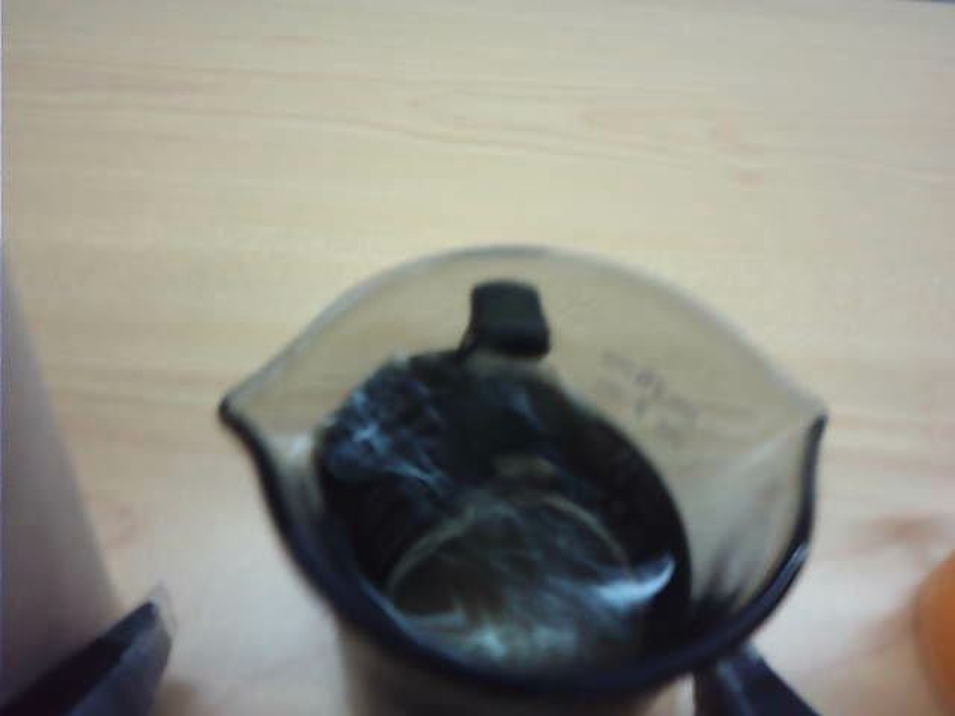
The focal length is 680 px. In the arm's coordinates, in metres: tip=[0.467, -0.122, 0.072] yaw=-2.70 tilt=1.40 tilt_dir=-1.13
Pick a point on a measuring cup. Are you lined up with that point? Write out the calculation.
Measuring cup: at (757, 440)
Where the gripper would land if lowered vertically: (424, 689)
Error right in the picture ≈ 0.069 m
Error up in the picture ≈ 0.058 m
Picture right, in the arm's axes = (cos(yaw), sin(yaw)) = (cos(-2.70), sin(-2.70)) = (-0.904, -0.427)
Picture up, in the arm's axes = (-sin(yaw), cos(yaw)) = (0.427, -0.904)
Move = error right * picture right + error up * picture up = 0.069 * (-0.904, -0.427) + 0.058 * (0.427, -0.904) = (-0.038, -0.082) m
Target = tip + move = (0.467, -0.122) + (-0.038, -0.082) = (0.429, -0.204) m
Length of the move = sqrt((-0.038)^2 + (-0.082)^2) = 0.090 m
Lined up (within 0.02 m)? 0.090 >= 0.02, so no
